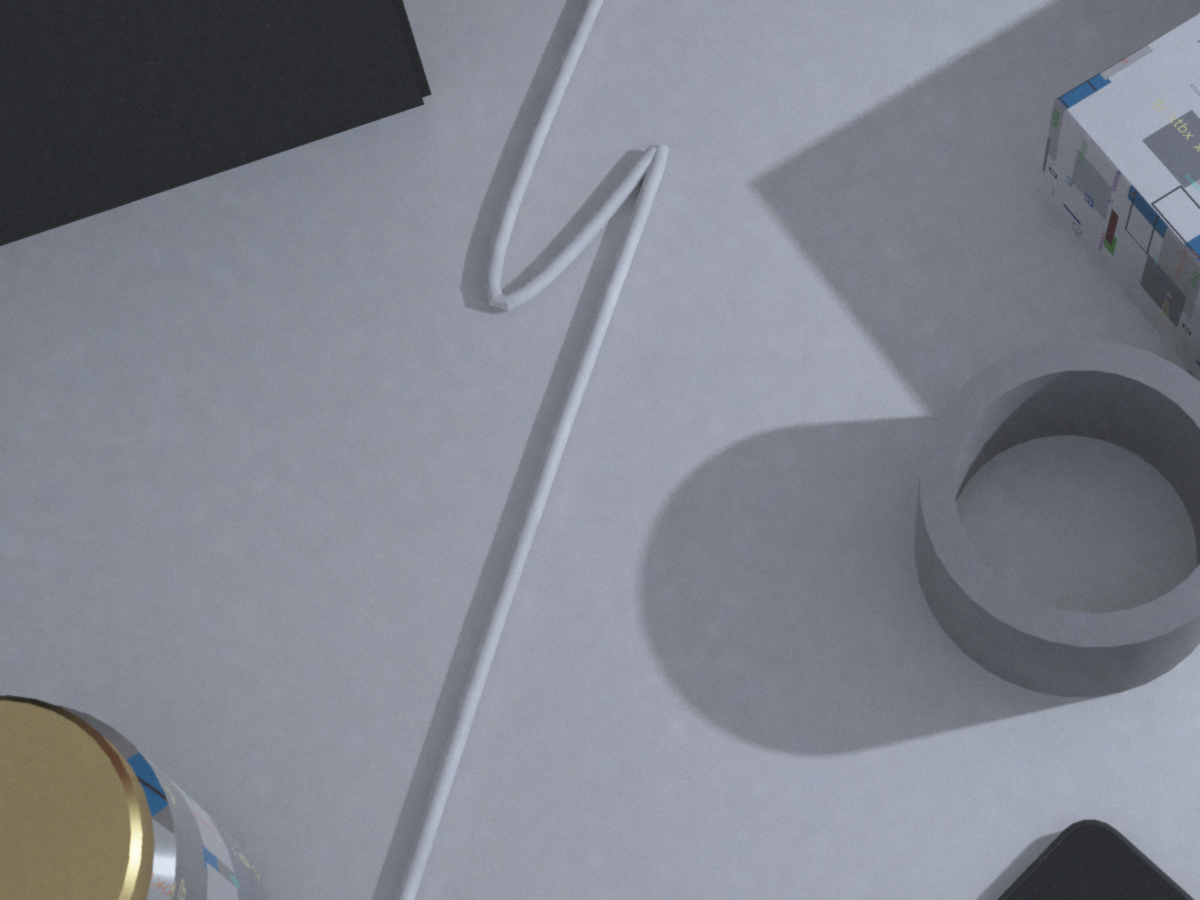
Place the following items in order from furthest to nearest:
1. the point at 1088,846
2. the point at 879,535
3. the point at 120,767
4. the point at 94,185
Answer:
the point at 94,185 → the point at 879,535 → the point at 1088,846 → the point at 120,767

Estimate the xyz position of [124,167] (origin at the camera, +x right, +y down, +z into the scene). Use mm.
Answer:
(-161, -96, 737)

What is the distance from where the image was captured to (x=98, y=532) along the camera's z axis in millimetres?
707

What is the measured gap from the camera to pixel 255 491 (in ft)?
2.322

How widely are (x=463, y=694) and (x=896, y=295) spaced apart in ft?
0.632

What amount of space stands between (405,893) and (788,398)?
19.8 centimetres

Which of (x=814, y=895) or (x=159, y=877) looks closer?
(x=159, y=877)

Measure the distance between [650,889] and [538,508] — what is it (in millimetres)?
126

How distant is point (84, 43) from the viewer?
0.674 meters

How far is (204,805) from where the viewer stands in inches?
26.27

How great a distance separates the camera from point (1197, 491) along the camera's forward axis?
0.657 meters

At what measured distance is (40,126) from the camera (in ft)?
2.308

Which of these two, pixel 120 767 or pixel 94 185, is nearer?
pixel 120 767

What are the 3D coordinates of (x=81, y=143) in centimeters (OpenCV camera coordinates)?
(-17.1, -10.1, 71.8)

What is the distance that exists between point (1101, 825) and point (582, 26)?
325 mm

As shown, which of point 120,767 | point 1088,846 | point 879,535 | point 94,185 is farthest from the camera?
point 94,185

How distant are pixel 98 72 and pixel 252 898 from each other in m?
0.263

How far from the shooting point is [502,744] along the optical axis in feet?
2.184

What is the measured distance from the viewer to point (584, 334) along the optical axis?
71.9 centimetres

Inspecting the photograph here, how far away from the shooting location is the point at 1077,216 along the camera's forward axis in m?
0.705

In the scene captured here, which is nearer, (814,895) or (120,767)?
(120,767)

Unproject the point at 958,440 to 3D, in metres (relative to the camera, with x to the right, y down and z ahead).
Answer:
(0.105, -0.003, 0.639)

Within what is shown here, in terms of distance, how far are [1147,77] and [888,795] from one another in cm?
23.4
